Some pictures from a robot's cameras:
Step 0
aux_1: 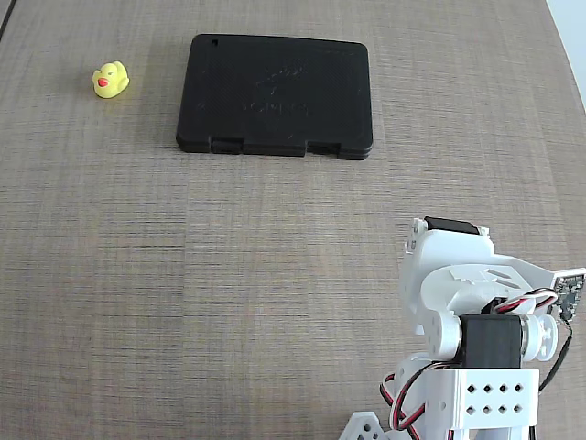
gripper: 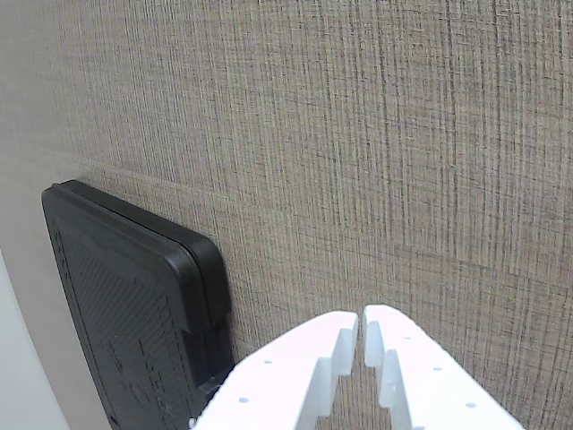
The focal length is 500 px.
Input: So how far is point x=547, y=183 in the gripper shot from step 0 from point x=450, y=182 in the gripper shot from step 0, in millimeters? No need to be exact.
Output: 24
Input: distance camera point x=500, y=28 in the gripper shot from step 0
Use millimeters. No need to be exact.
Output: 89
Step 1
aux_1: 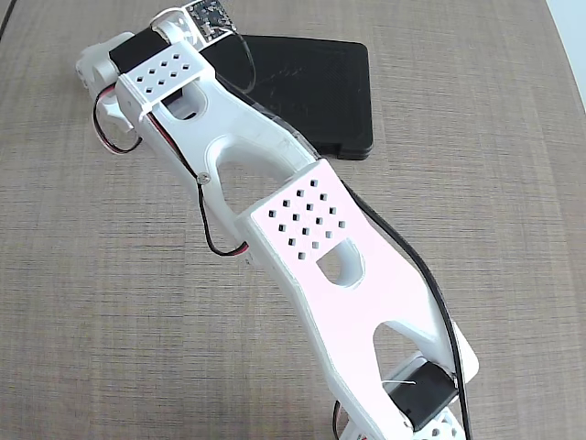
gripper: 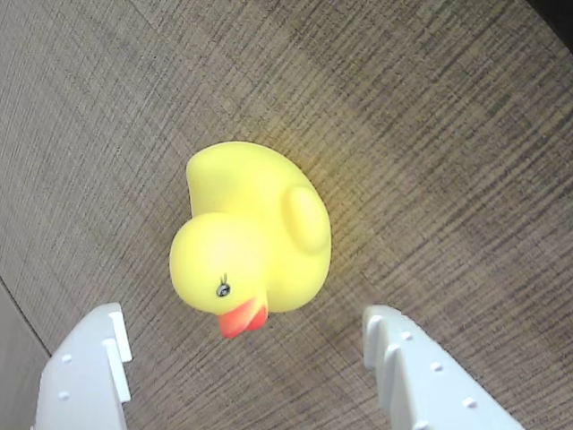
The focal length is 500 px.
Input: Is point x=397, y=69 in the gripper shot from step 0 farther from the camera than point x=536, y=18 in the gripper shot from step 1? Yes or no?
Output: Yes
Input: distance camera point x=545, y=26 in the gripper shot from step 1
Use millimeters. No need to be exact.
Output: 64
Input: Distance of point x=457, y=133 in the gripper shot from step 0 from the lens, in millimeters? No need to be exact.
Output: 104
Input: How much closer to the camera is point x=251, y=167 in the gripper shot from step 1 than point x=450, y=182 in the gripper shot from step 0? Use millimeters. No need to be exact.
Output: 20
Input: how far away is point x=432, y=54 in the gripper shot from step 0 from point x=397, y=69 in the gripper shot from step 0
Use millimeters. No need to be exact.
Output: 10
